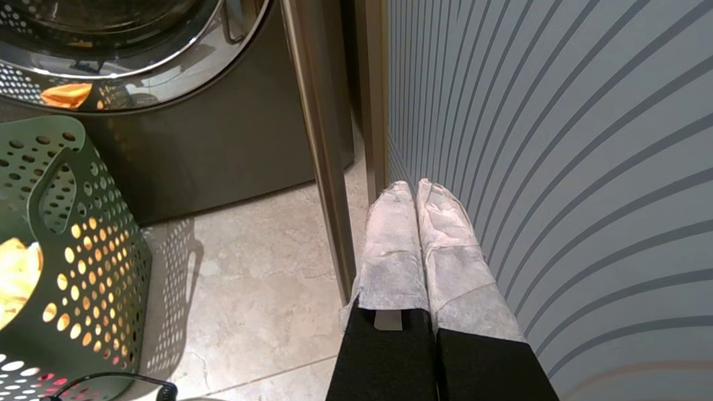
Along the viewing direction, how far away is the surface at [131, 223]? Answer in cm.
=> It's roughly 79.0 cm from the lens.
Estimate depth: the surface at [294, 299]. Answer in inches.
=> That's 31.4 in.
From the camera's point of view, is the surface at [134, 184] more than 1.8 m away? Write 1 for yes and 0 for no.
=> 0
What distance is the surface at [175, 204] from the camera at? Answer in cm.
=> About 88.2 cm from the camera.
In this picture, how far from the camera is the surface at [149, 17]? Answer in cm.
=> 65.3 cm or so.
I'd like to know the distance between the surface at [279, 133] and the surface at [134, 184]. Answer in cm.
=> The distance is about 28.4 cm.
